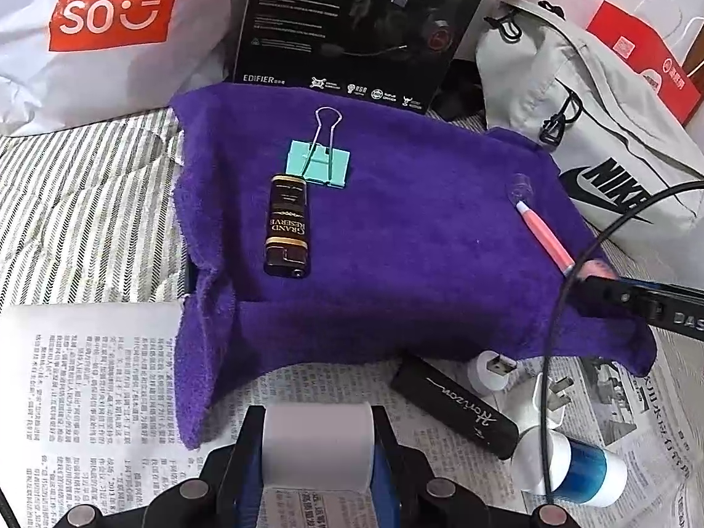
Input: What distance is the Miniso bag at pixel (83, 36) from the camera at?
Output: About 0.159 m.
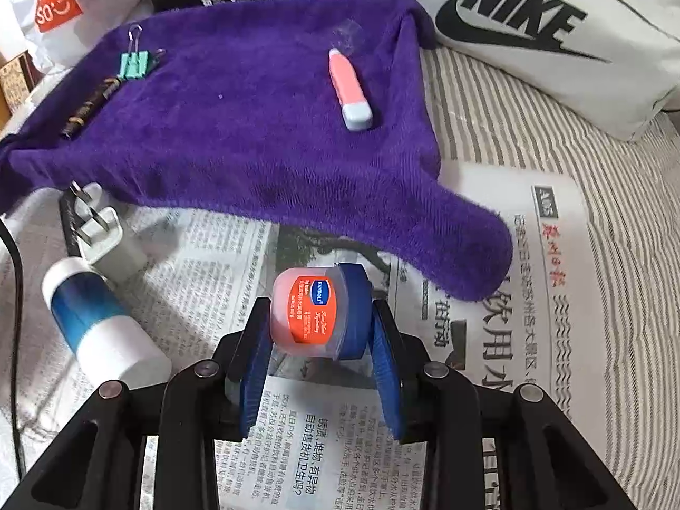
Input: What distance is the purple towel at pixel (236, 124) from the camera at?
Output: About 0.198 m.
